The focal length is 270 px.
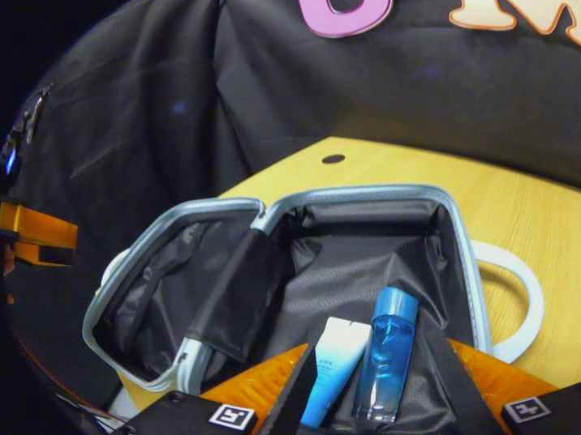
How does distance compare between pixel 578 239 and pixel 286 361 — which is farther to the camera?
pixel 578 239

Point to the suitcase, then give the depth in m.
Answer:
[278,280], 0.274 m

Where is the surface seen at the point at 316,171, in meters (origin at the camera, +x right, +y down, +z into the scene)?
(0.055, -0.117, 0.572)

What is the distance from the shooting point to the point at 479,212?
0.311 meters

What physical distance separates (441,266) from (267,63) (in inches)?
32.17

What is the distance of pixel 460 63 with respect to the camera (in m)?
0.335

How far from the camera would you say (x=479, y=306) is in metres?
0.141

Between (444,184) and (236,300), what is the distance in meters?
0.392

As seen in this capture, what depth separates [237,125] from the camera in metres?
0.967

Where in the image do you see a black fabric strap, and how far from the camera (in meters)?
(238, 290), 0.236 meters

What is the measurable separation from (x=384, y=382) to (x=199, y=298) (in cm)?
22.3

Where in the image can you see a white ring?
(518,297)

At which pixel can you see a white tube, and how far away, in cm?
[335, 366], 18.5 cm

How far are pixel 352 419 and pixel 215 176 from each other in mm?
1070

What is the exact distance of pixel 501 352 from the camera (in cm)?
12.1

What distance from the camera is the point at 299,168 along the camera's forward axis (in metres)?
0.612

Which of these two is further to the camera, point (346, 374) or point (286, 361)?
point (346, 374)

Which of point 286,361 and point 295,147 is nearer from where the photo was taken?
point 286,361

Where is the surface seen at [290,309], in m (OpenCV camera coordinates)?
(-0.005, 0.107, 0.258)

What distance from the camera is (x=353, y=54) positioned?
0.491 meters

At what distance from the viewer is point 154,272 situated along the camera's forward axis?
1.157 feet

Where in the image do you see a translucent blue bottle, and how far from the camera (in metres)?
(385, 354), 0.163 metres
